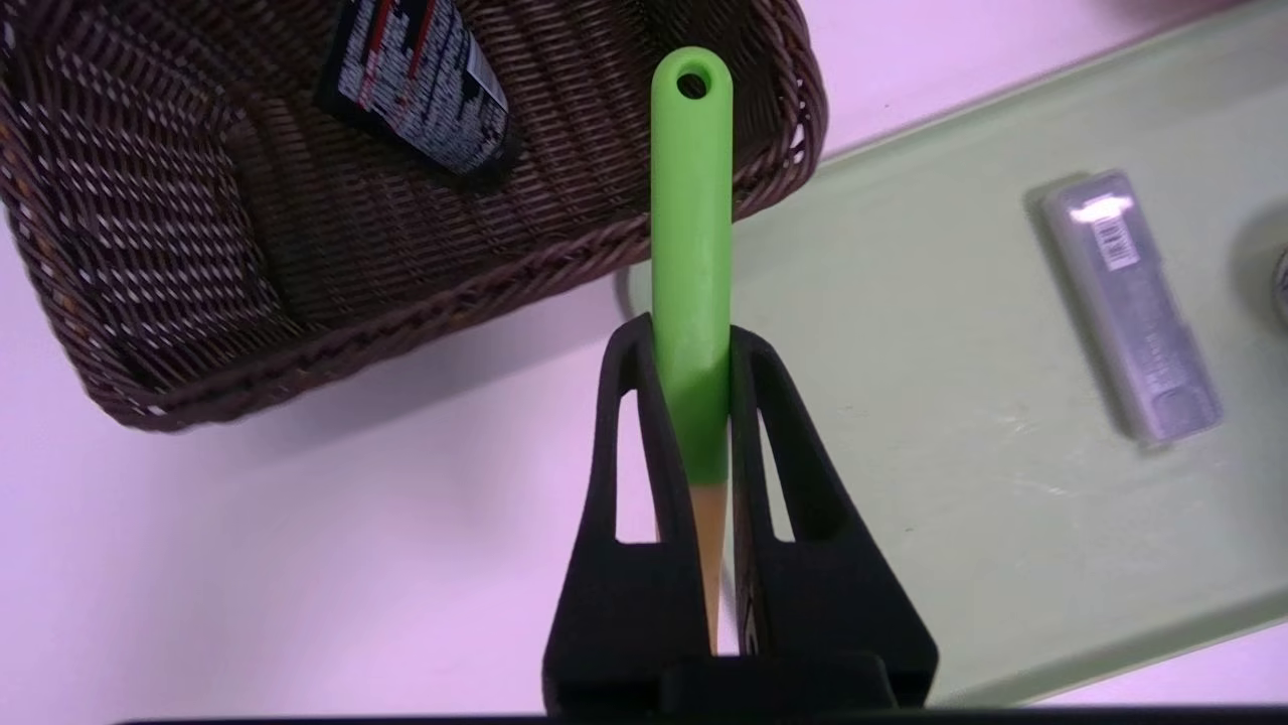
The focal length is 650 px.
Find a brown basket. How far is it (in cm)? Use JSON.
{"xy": [253, 253], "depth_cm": 32.9}
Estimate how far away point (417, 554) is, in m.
0.331
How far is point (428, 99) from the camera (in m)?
0.239
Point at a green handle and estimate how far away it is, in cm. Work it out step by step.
Location: (690, 119)
Opposite edges: (652, 266), (730, 266)
Span in pixels = 730 − 652 = 78 px
True span ≈ 1.4 cm
Distance = focal length × true span ÷ span in pixels = 650 × 1.4 ÷ 78 = 11.7 cm
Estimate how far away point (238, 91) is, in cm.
32.9
